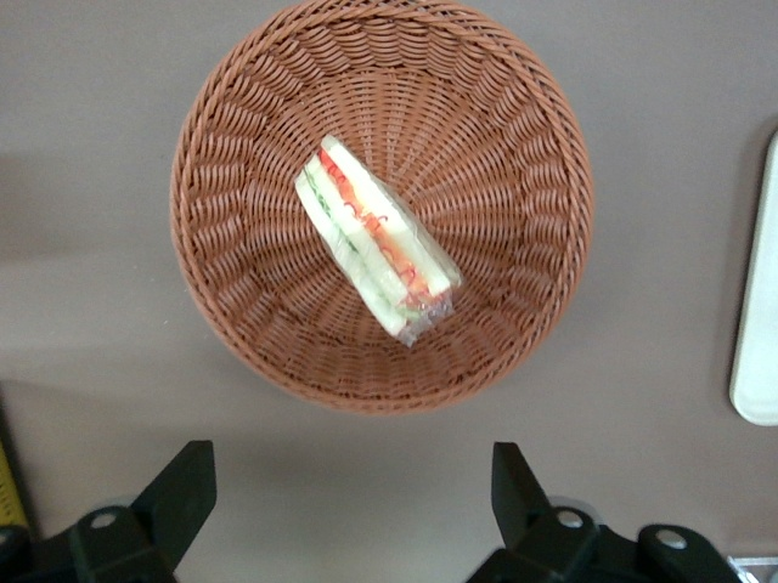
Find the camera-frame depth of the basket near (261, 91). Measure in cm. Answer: 32.4 cm.
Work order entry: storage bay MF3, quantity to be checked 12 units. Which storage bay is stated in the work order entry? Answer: Storage bay MF3
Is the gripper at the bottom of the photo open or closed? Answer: The gripper is open, with its two black fingers spread apart.
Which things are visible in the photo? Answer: The photo shows a round woven basket, a wrapped sandwich, a grey surface, two black gripper fingers, a white object at the right edge, a yellow and black object at the lower left, and part of a clear object at the lower right.
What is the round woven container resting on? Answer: The round woven container is resting on a plain grey surface.
